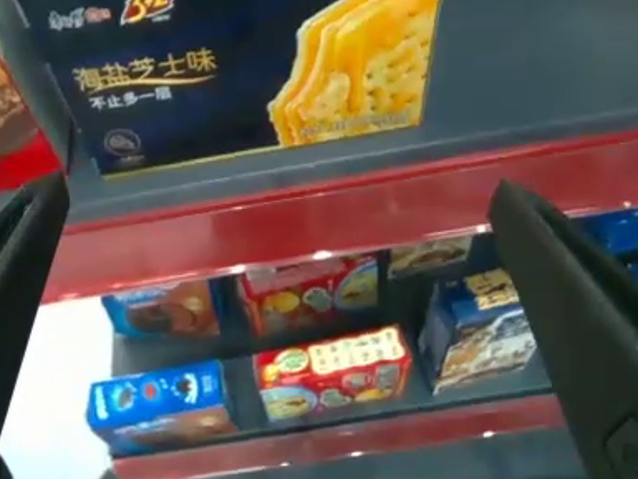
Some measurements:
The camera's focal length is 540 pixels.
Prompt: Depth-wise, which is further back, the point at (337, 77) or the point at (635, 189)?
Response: the point at (635, 189)

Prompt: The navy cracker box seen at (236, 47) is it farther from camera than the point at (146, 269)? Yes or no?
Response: no

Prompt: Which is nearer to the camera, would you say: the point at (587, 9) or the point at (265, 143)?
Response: the point at (265, 143)

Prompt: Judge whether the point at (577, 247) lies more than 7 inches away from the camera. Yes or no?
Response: no

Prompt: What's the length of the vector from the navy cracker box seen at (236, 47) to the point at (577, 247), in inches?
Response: 4.6 inches

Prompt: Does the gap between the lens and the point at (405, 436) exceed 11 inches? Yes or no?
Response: yes

